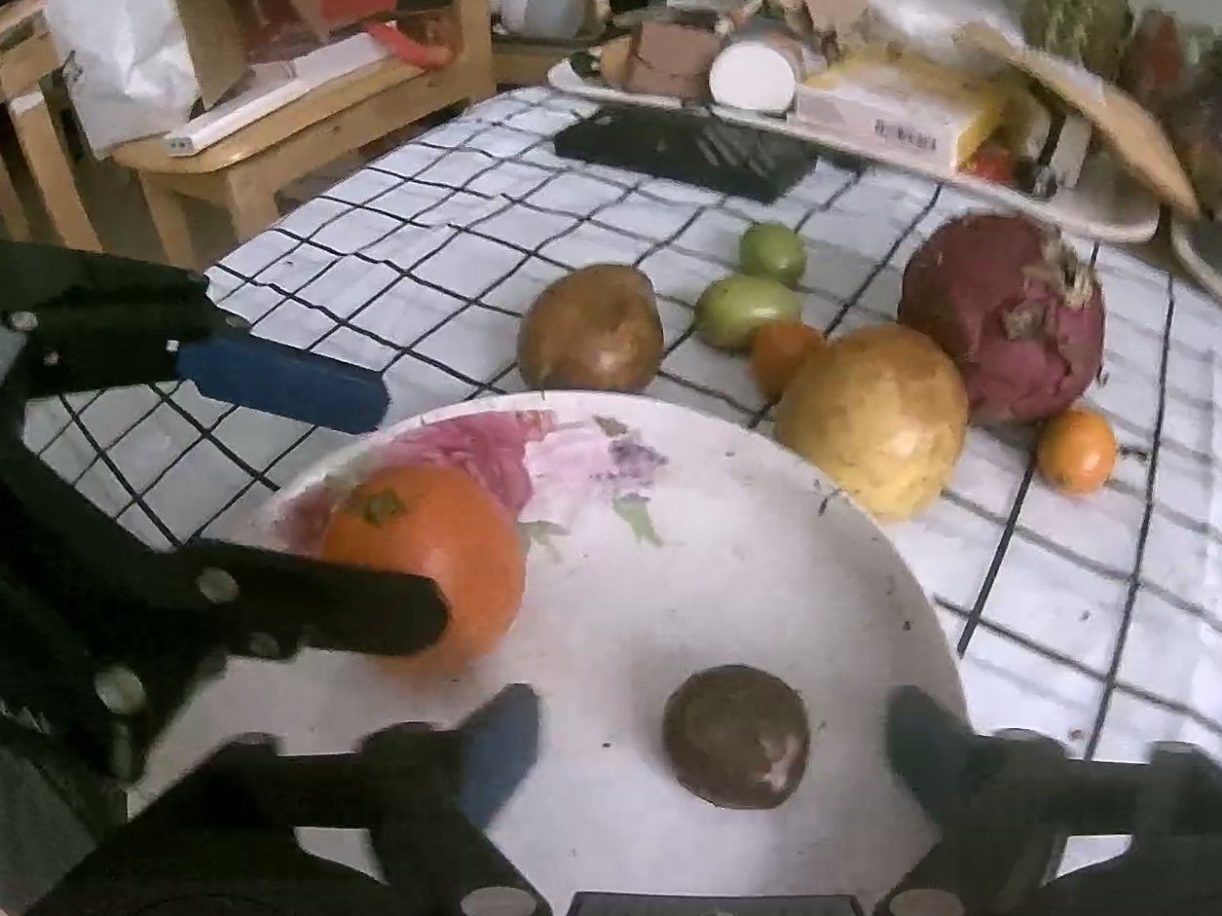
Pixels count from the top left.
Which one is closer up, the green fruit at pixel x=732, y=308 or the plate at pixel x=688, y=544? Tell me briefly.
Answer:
The plate is in front.
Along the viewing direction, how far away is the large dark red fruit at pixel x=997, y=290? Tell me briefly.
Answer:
That's 205 millimetres.
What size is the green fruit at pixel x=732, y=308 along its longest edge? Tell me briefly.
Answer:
Roughly 36 millimetres at its longest.
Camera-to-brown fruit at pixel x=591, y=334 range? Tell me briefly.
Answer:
I'd say 224 millimetres.
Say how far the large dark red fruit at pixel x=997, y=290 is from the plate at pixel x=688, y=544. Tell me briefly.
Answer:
That's roughly 122 millimetres.
